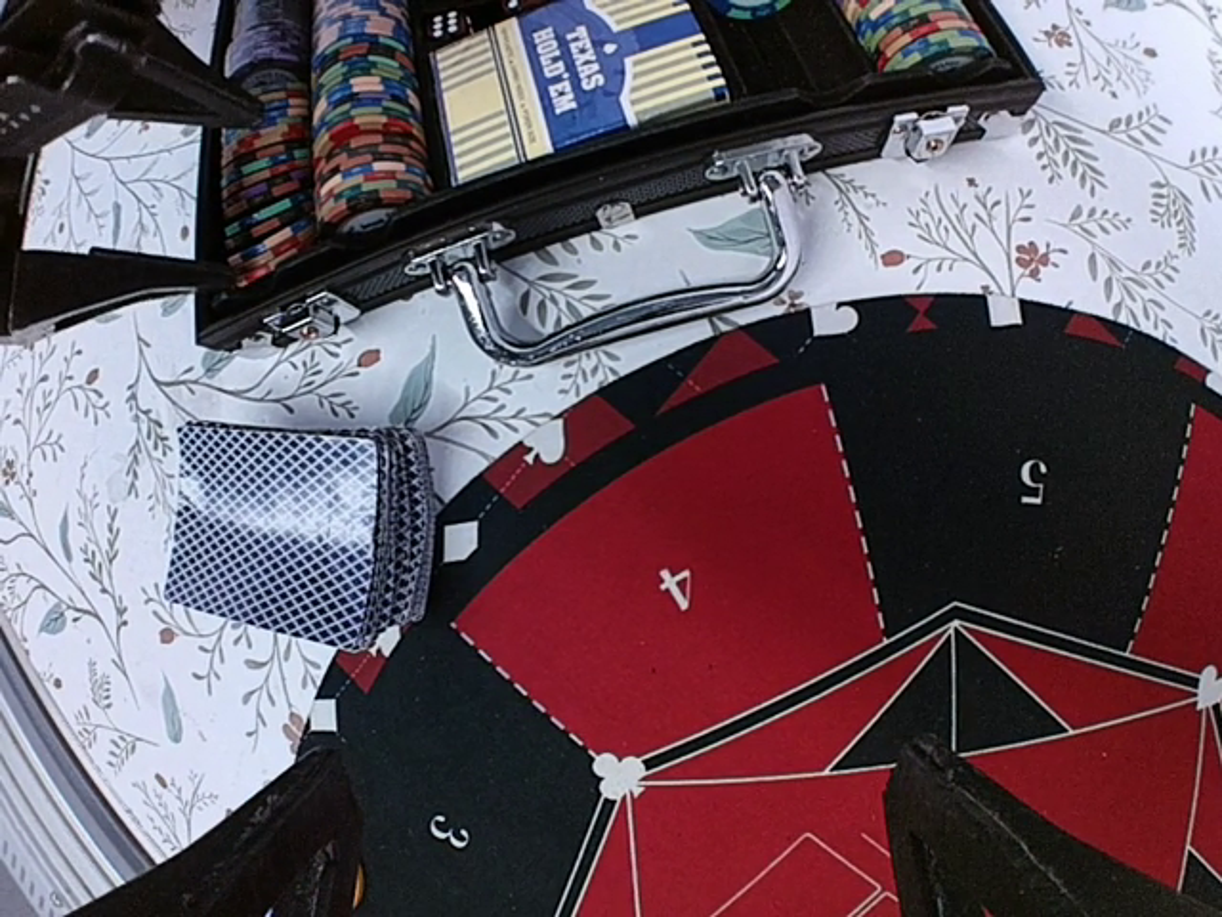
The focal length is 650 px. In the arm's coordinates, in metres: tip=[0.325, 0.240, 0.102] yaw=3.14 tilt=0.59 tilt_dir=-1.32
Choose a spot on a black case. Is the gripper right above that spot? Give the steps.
Black case: pixel (940, 106)
Going straight down, the gripper lands at: (672, 674)
Gap right in the picture ~ 0.092 m
Gap up in the picture ~ 0.162 m
Picture right, in the arm's axes = (cos(yaw), sin(yaw)) = (cos(3.14), sin(3.14)) = (-1.000, 0.002)
Picture up, in the arm's axes = (-sin(yaw), cos(yaw)) = (-0.002, -1.000)
Move = gap right * picture right + gap up * picture up = 0.092 * (-1.000, 0.002) + 0.162 * (-0.002, -1.000) = (-0.092, -0.162) m
New position = tip + move = (0.325, 0.240) + (-0.092, -0.162) = (0.233, 0.078) m
Distance to move = sqrt((-0.092)**2 + (-0.162)**2) = 0.186 m
Lined up (within 0.02 m)? 0.186 >= 0.02, so no
